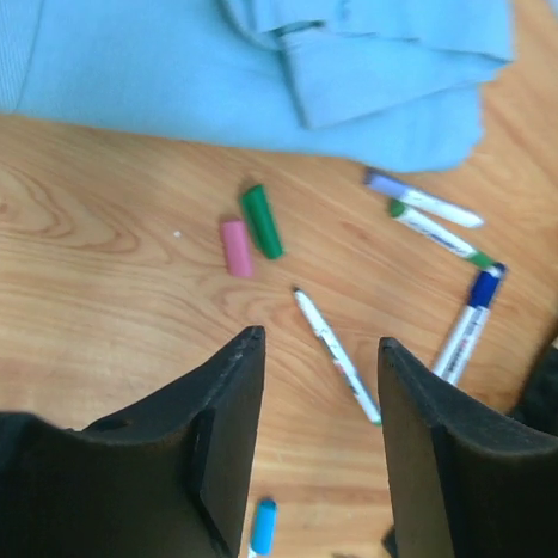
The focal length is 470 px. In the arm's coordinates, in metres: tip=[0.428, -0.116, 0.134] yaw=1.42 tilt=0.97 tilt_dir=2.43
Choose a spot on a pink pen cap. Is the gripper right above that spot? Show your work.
Pink pen cap: pixel (238, 247)
Where the gripper would land: (182, 300)
Gap right in the picture: about 0.028 m
Gap up in the picture: about 0.028 m
Picture right, in the arm's axes = (cos(yaw), sin(yaw)) = (cos(1.42), sin(1.42)) = (0.150, 0.989)
Picture up, in the arm's axes = (-sin(yaw), cos(yaw)) = (-0.989, 0.150)
Move = gap right * picture right + gap up * picture up = 0.028 * (0.150, 0.989) + 0.028 * (-0.989, 0.150) = (-0.023, 0.032) m
Target = tip + move = (0.428, -0.116) + (-0.023, 0.032) = (0.405, -0.084) m
Distance to move = sqrt((-0.023)^2 + 0.032^2) = 0.039 m
Lined up (within 0.02 m)? 0.039 >= 0.02, so no
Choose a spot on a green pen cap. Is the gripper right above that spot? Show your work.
Green pen cap: pixel (262, 221)
Where the gripper would land: (182, 300)
Gap right in the picture: about 0.040 m
Gap up in the picture: about 0.042 m
Picture right, in the arm's axes = (cos(yaw), sin(yaw)) = (cos(1.42), sin(1.42)) = (0.150, 0.989)
Picture up, in the arm's axes = (-sin(yaw), cos(yaw)) = (-0.989, 0.150)
Move = gap right * picture right + gap up * picture up = 0.040 * (0.150, 0.989) + 0.042 * (-0.989, 0.150) = (-0.036, 0.046) m
Target = tip + move = (0.428, -0.116) + (-0.036, 0.046) = (0.392, -0.070) m
Distance to move = sqrt((-0.036)^2 + 0.046^2) = 0.058 m
Lined up (within 0.02 m)? 0.058 >= 0.02, so no
